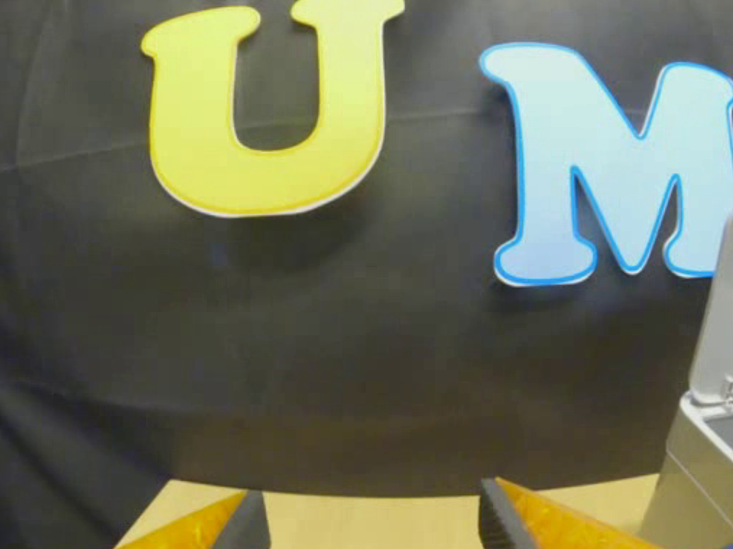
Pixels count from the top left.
**Question:** Answer this for the image: the surface at column 262, row 44 closer to the camera than the surface at column 531, row 520?
**Answer:** nope

**Question:** For this image, determine the depth of the surface at column 80, row 16. (in centimeters)
**Answer:** 49.1

**Question:** Check which of the surface at column 229, row 239 and the surface at column 188, row 530 is farther from the camera.
**Answer:** surface at column 229, row 239

**Question:** Could you estimate how far the surface at column 551, row 413 is from the camera, in centimeters?
**Answer:** 57.2

**Question:** Tell me the distance from the camera to the surface at column 340, row 464. (in centimeters)
**Answer:** 59.5

**Question:** The surface at column 551, row 413 and the surface at column 531, row 520: distance, in centimeters?
**Answer:** 53.4

**Question:** Find the distance between the surface at column 80, row 16 and the surface at column 340, row 464. (in centimeters)
**Answer:** 84.8

